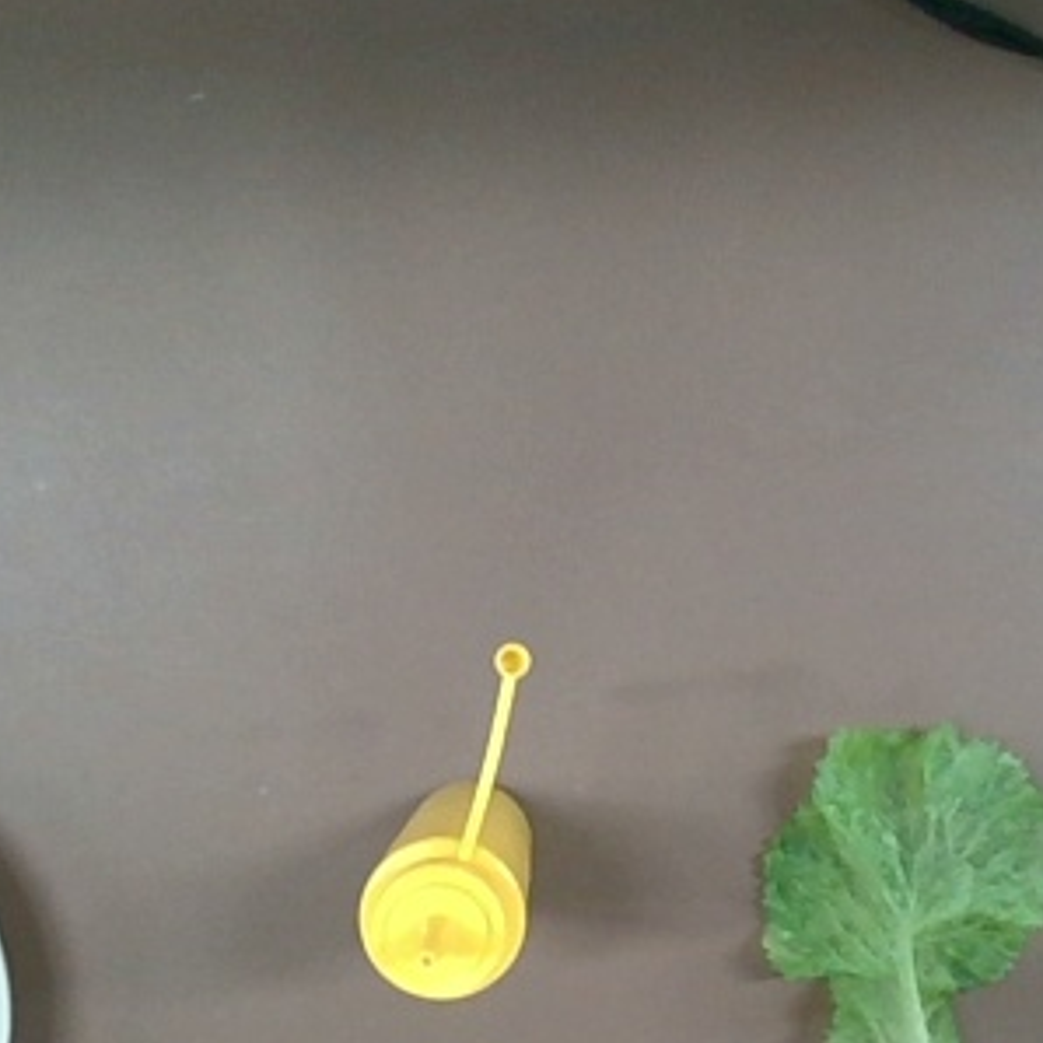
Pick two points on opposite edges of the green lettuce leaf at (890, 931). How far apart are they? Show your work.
True size ≈ 10.4 cm
Edge pixels: (763, 888), (1008, 972)
Apparent size = √((1008 - 763)² + (972 - 888)²) = 259 px
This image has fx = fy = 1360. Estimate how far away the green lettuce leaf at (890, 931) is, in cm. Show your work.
Depth = focal length · true size / apparent size = 1360 · 10.4 / 259 = 54.6 cm
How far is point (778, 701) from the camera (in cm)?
53.0
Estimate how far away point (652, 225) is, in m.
0.51
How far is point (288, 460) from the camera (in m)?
0.52
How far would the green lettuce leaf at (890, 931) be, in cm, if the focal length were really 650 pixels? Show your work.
Depth = focal length · true size / apparent size = 650 · 10.4 / 259 = 26.1 cm
